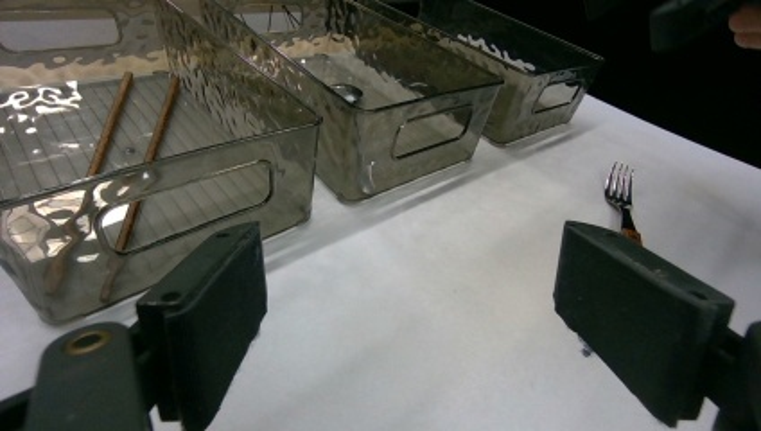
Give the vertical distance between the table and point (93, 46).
It's 3.1 cm up.
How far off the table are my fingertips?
The tips are 10.7 cm up.
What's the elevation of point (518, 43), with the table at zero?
It's 5.8 cm up.
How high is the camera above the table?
The camera is at 18.4 cm.
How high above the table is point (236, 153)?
It's 7.2 cm up.
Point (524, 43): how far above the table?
It's 6.1 cm up.
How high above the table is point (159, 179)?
It's 6.9 cm up.
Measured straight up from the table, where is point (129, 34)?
Its height is 4.0 cm.
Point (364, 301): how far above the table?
Its height is 0.0 cm.
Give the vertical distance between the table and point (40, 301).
Its height is 2.1 cm.
